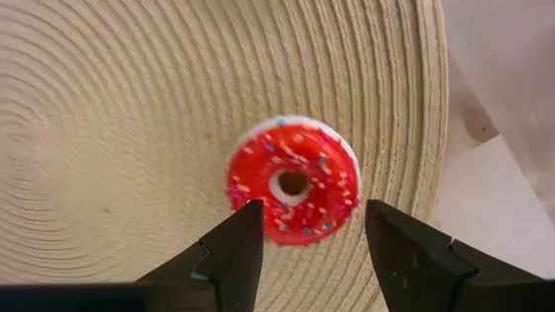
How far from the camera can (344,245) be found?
0.132 metres

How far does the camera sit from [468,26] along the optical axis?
10.6 centimetres

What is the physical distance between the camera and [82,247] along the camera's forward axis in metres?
0.158

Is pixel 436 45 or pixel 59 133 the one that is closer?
pixel 436 45

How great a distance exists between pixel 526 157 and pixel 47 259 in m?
0.219

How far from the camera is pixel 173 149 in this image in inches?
5.34

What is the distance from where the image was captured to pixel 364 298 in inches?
5.41

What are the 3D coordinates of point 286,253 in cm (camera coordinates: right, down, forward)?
(0.4, 4.2, 13.9)

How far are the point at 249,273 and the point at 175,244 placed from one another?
0.255 ft

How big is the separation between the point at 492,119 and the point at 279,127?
7.7 centimetres

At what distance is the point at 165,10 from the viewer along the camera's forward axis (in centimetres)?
12.0

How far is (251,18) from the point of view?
116 mm

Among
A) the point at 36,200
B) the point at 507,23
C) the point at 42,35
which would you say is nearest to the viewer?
the point at 507,23

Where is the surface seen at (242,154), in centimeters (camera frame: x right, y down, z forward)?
(-1.2, 0.0, 11.4)

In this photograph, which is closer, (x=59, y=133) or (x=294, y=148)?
(x=294, y=148)

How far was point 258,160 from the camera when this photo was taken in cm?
11.4

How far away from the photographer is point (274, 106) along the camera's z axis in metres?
0.123

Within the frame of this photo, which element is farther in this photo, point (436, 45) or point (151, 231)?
point (151, 231)

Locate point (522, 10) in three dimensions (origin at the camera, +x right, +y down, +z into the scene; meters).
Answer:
(0.080, -0.048, 0.101)

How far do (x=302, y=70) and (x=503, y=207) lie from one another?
93 millimetres

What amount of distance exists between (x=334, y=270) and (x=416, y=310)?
0.066 m

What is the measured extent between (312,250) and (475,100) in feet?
0.280

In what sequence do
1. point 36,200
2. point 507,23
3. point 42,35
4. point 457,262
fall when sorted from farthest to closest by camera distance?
point 36,200
point 42,35
point 507,23
point 457,262
